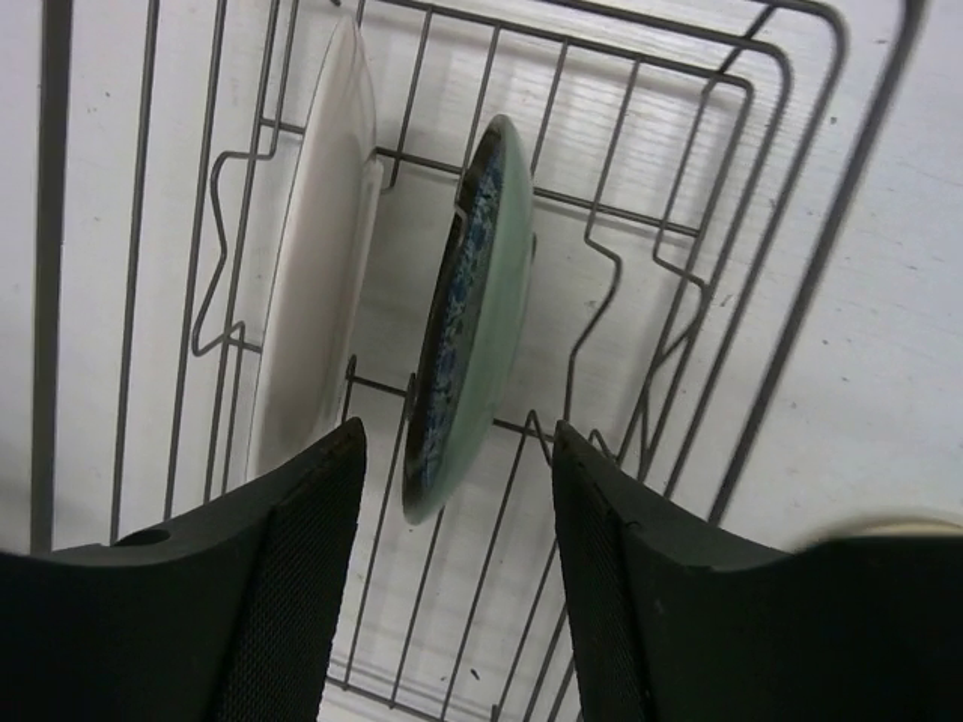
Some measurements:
<question>with the white plate at column 322, row 254 stationary, does the gripper need to move left to line up with it? Reply YES or NO.</question>
<answer>YES</answer>
<question>To put the white plate at column 322, row 254 where the teal plate at column 476, row 315 is, should it go right or left in the photo?</question>
<answer>right</answer>
